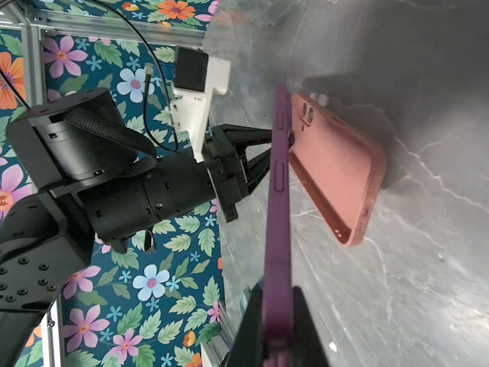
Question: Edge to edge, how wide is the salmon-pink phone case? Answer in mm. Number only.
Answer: 133

